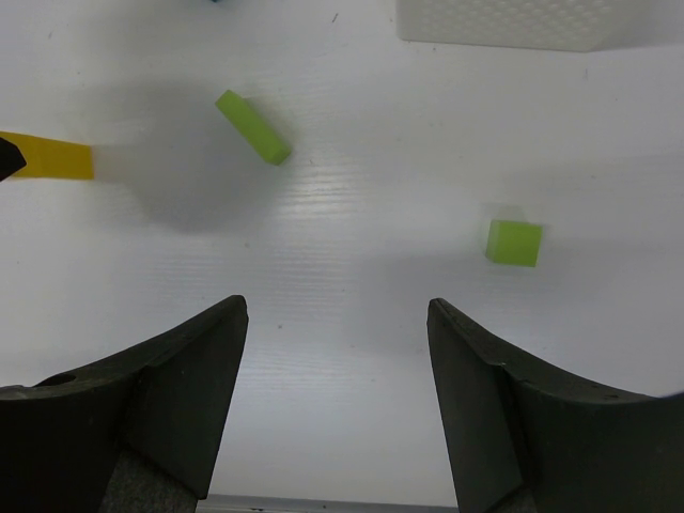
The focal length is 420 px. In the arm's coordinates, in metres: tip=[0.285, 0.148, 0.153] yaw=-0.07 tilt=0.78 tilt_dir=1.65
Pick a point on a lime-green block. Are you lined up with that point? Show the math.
Lime-green block: pixel (274, 150)
Where the gripper would land if lowered vertically: (374, 260)
Gap right in the image ≈ -0.060 m
Gap up in the image ≈ 0.071 m
Image right, in the arm's axes = (cos(yaw), sin(yaw)) = (cos(-0.07), sin(-0.07)) = (0.998, -0.070)
Image up, in the arm's axes = (-sin(yaw), cos(yaw)) = (0.070, 0.998)
Move = gap right × image right + gap up × image up = -0.060 × (0.998, -0.070) + 0.071 × (0.070, 0.998) = (-0.055, 0.075) m
Target = tip + move = (0.285, 0.148) + (-0.055, 0.075) = (0.230, 0.223) m
Length of the move = √((-0.055)² + 0.075²) = 0.093 m
Lined up (within 0.02 m)? 0.093 ≥ 0.02, so no
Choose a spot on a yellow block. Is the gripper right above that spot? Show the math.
Yellow block: pixel (50, 159)
Where the gripper would land if lowered vertically: (374, 260)
Gap right in the image ≈ -0.201 m
Gap up in the image ≈ 0.067 m
Image right, in the arm's axes = (cos(yaw), sin(yaw)) = (cos(-0.07), sin(-0.07)) = (0.998, -0.070)
Image up, in the arm's axes = (-sin(yaw), cos(yaw)) = (0.070, 0.998)
Move = gap right × image right + gap up × image up = -0.201 × (0.998, -0.070) + 0.067 × (0.070, 0.998) = (-0.196, 0.081) m
Target = tip + move = (0.285, 0.148) + (-0.196, 0.081) = (0.089, 0.229) m
Length of the move = √((-0.196)² + 0.081²) = 0.212 m
Lined up (within 0.02 m)? 0.212 ≥ 0.02, so no
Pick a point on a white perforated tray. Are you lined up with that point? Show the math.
White perforated tray: pixel (573, 26)
Where the gripper would land if lowered vertically: (374, 260)
Gap right in the image ≈ 0.109 m
Gap up in the image ≈ 0.132 m
Image right, in the arm's axes = (cos(yaw), sin(yaw)) = (cos(-0.07), sin(-0.07)) = (0.998, -0.070)
Image up, in the arm's axes = (-sin(yaw), cos(yaw)) = (0.070, 0.998)
Move = gap right × image right + gap up × image up = 0.109 × (0.998, -0.070) + 0.132 × (0.070, 0.998) = (0.118, 0.124) m
Target = tip + move = (0.285, 0.148) + (0.118, 0.124) = (0.403, 0.272) m
Length of the move = √(0.118² + 0.124²) = 0.171 m
Lined up (within 0.02 m)? 0.171 ≥ 0.02, so no
